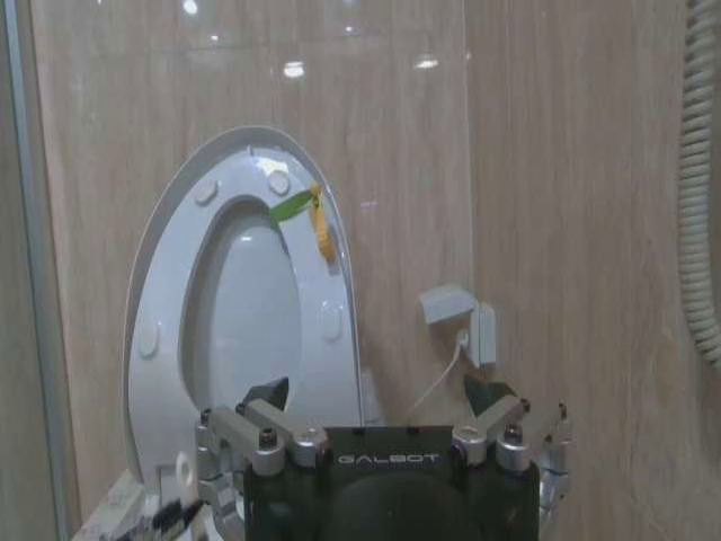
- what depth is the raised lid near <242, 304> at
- 64.2 cm
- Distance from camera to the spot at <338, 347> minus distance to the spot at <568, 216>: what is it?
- 7.8 cm
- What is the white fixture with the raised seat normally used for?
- Going to the bathroom
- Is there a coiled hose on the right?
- Yes, there is
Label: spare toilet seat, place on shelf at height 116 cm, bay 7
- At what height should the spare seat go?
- 116 cm
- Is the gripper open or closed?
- Open
